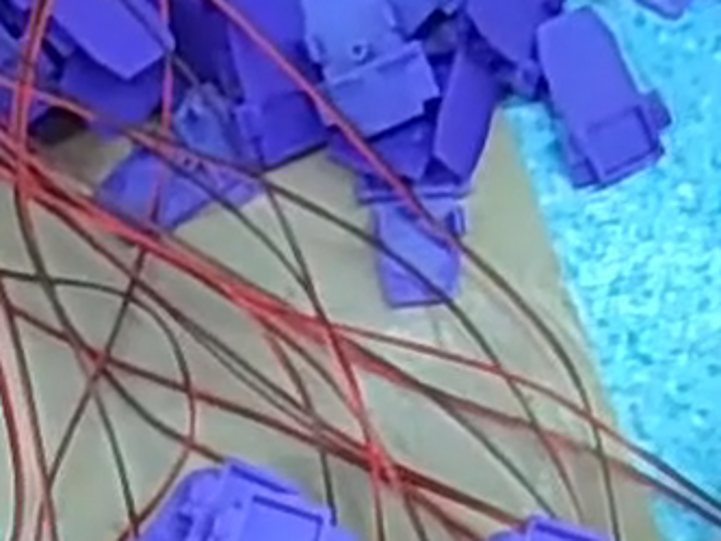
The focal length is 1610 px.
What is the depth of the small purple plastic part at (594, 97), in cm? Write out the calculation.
Opposite edges: (578, 7), (626, 177)
Physical size ≈ 2.8 cm
Size in pixels = sqrt((626 - 578)^2 + (177 - 7)^2) = 177 px
Depth = focal length * physical size / size in pixels = 1610 * 2.8 / 177 = 25.5 cm
